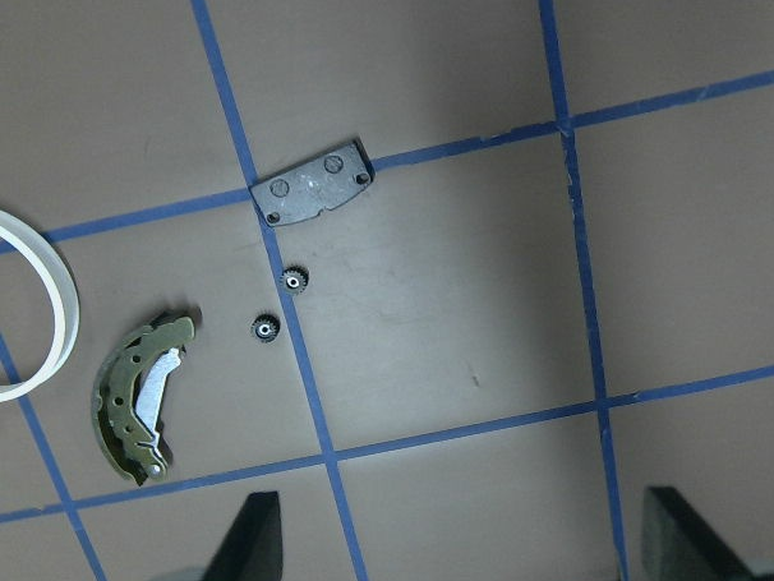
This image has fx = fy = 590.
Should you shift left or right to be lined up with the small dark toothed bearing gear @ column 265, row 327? left
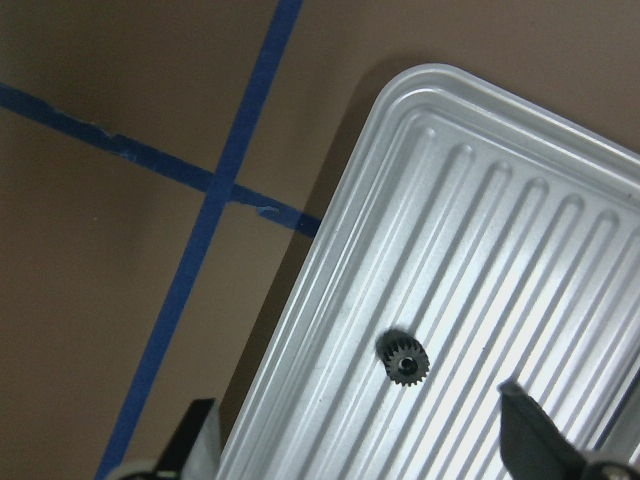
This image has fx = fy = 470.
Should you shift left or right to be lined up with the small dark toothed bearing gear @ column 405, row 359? right
